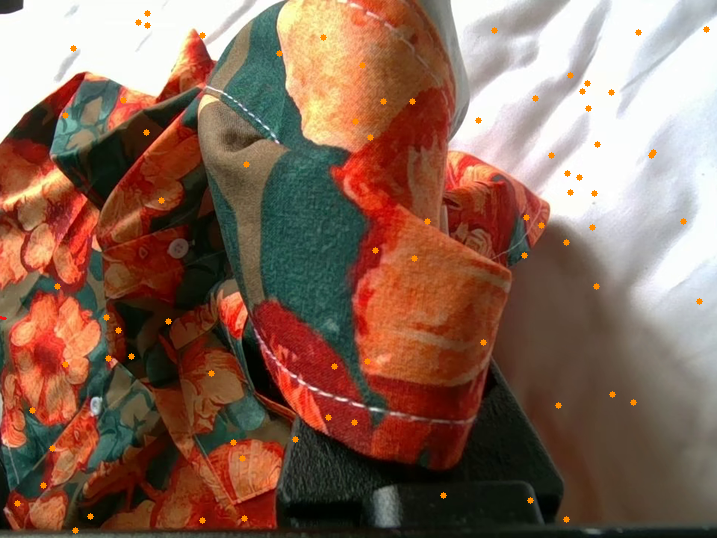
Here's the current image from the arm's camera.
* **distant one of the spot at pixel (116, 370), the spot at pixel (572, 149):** the spot at pixel (116, 370)
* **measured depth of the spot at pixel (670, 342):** 0.216 m
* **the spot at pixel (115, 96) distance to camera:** 0.347 m
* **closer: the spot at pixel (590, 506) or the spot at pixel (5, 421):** the spot at pixel (590, 506)
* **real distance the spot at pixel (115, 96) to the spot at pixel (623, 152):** 0.335 m
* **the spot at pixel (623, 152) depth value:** 0.236 m
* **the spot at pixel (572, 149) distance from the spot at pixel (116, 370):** 0.323 m
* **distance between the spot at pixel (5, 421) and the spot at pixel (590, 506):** 0.444 m
